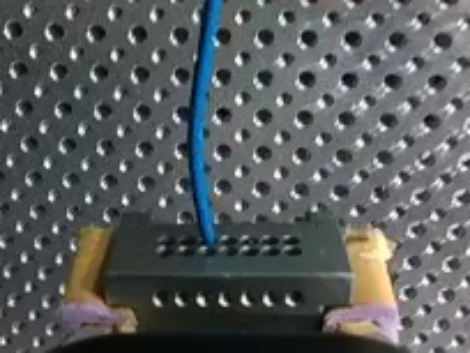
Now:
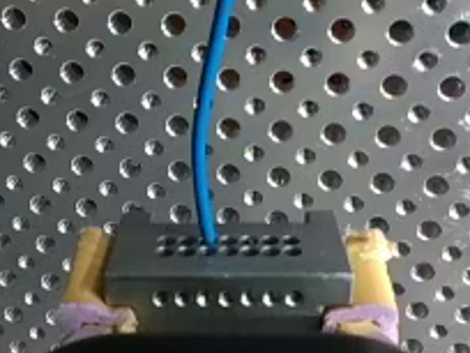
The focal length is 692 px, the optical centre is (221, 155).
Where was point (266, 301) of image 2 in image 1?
moved
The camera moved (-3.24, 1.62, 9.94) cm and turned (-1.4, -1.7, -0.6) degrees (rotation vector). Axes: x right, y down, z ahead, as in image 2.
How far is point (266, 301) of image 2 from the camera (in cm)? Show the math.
Same point in image 1: it moved, so can't triangulate
Estimated depth ~ 10.7 cm
